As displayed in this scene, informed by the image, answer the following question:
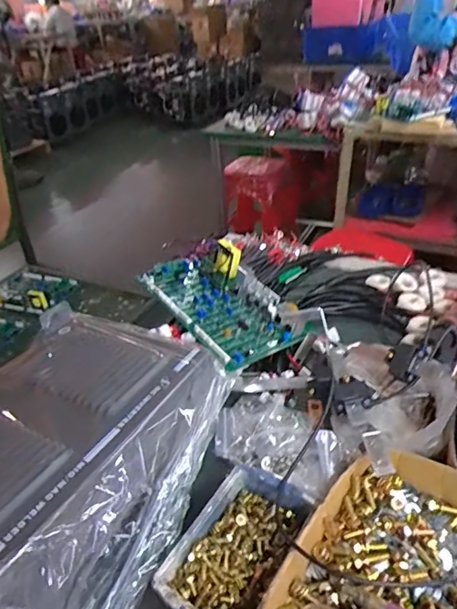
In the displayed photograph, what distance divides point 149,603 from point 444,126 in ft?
4.90

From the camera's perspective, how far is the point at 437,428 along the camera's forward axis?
46.0 centimetres

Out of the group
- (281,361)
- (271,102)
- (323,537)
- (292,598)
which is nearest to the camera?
(292,598)

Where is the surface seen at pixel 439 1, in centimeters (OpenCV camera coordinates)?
(78.3, -112.6, 173.0)

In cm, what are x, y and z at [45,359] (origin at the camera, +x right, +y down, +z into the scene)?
(-19.8, 6.0, 50.6)

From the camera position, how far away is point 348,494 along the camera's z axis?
0.45 meters

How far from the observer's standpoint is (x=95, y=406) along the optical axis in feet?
1.38

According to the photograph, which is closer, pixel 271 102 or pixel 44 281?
pixel 44 281

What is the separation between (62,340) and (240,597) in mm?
316

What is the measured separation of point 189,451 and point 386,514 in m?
0.19

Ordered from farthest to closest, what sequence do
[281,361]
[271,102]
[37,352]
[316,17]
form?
[316,17], [271,102], [281,361], [37,352]

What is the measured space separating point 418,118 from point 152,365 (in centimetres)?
130.9

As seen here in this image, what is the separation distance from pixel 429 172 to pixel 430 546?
1921mm

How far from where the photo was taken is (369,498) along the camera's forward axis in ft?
1.47

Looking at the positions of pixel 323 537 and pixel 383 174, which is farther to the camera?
pixel 383 174

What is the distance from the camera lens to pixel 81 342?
0.52 metres

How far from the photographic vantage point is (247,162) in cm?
214.6

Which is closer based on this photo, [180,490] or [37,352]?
[180,490]

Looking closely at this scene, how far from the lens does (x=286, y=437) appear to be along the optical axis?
20.58 inches

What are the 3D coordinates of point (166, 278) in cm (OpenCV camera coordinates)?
(-9.4, -4.0, 71.1)

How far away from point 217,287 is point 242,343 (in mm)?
116

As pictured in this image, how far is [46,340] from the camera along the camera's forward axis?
53.7 cm

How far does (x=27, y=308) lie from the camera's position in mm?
1270
